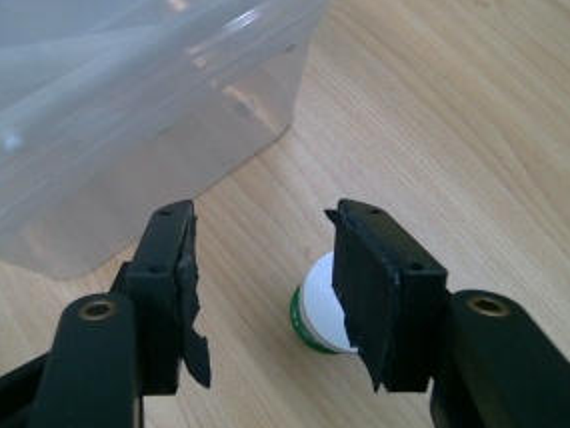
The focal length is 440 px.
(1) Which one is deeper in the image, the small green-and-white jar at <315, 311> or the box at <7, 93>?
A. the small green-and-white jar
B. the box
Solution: B
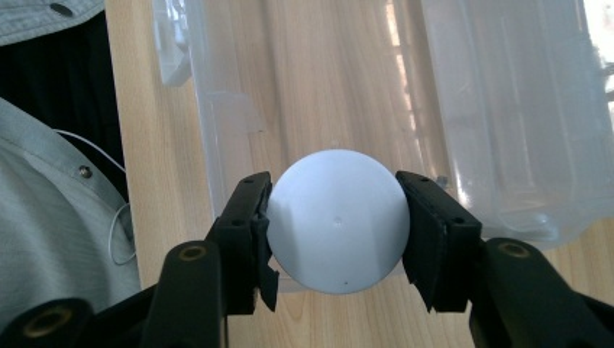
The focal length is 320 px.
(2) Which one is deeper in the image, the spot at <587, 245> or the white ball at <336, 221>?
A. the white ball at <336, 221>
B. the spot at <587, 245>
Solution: B
